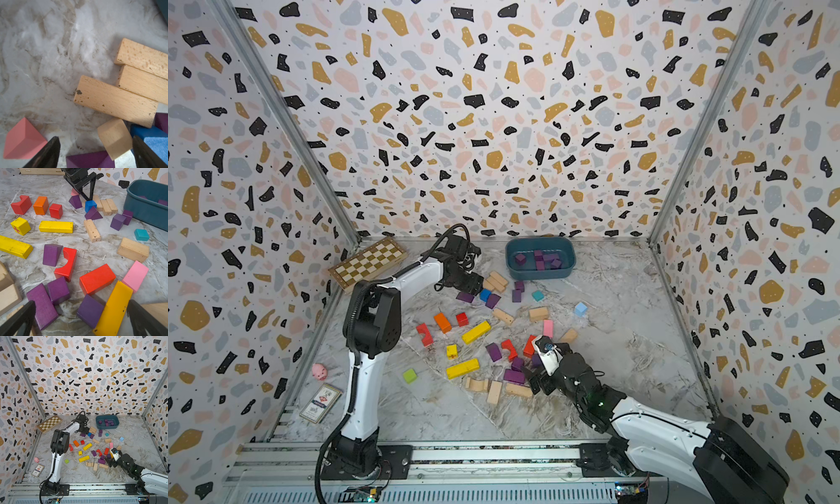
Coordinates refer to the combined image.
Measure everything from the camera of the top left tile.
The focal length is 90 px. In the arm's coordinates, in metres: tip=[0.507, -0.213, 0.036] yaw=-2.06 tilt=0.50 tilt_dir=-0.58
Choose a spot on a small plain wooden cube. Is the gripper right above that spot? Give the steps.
Small plain wooden cube: pixel (115, 137)
Spot straight below the gripper: (95, 133)
Gap right in the image ~ 0.017 m
Gap up in the image ~ 0.004 m
Image right, in the arm's axes = (cos(yaw), sin(yaw)) = (cos(-2.06), sin(-2.06)) = (-0.470, -0.883)
Image up, in the arm's axes = (-sin(yaw), cos(yaw)) = (0.883, -0.470)
Move = gap right * image right + gap up * image up = 0.017 * (-0.470, -0.883) + 0.004 * (0.883, -0.470) = (-0.004, -0.017) m
New position = tip + move = (0.507, -0.213) + (-0.004, -0.017) = (0.503, -0.230) m
Distance to move = sqrt((-0.004)**2 + (-0.017)**2) = 0.017 m
Lined up (within 0.02 m)? 0.017 < 0.02, so yes
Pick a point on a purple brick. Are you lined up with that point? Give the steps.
Purple brick: pixel (90, 160)
Spot straight below the gripper: (95, 133)
Gap right in the image ~ -0.007 m
Gap up in the image ~ -0.022 m
Image right, in the arm's axes = (cos(yaw), sin(yaw)) = (cos(-2.06), sin(-2.06)) = (-0.470, -0.883)
Image up, in the arm's axes = (-sin(yaw), cos(yaw)) = (0.883, -0.470)
Move = gap right * image right + gap up * image up = -0.007 * (-0.470, -0.883) + (-0.022) * (0.883, -0.470) = (-0.016, 0.017) m
New position = tip + move = (0.507, -0.213) + (-0.016, 0.017) = (0.491, -0.196) m
Distance to move = sqrt((-0.016)**2 + 0.017**2) = 0.023 m
Lined up (within 0.02 m)? 0.023 >= 0.02, so no
